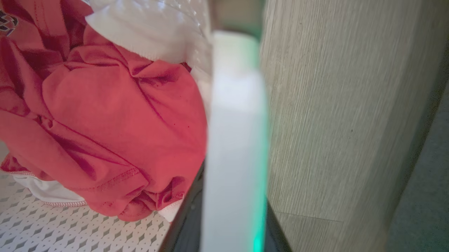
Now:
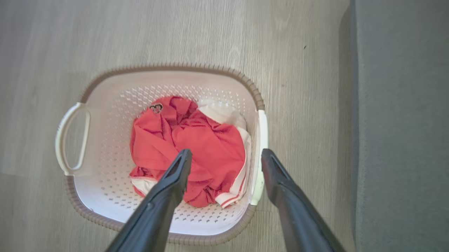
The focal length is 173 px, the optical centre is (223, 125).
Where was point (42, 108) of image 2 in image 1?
out of view
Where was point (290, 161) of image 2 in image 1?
[298, 134]
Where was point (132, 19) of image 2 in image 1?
out of view
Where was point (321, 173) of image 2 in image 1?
[348, 158]
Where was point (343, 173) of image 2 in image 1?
[386, 160]
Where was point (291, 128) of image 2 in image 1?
[312, 72]
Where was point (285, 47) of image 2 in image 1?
out of view
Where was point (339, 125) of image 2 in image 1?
[409, 71]
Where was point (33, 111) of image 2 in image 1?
out of view
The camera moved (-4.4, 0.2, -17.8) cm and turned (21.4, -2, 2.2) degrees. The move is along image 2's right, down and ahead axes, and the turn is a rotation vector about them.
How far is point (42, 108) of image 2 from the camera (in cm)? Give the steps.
Same point in image 1: out of view, so can't triangulate
Depth ≈ 51.1 cm
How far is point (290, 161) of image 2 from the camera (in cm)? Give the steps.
Same point in image 1: (298, 134)
Lens distortion: small
Without the rotation = (298, 134) rotated by (-21.4, 2, -2.2) degrees = (314, 201)
Parallax in y = 201 − 161 = 40 px
Pixels from centre = 201 − 125 = 76 px
Depth = (focal length × move down − pixels from centre × move ahead) / parallax = (173 × 0.2 − 76 × (-17.8)) / 40 = (34.6 − (-1352.8)) / 40 = 1387.4 / 40 = 34.7 cm
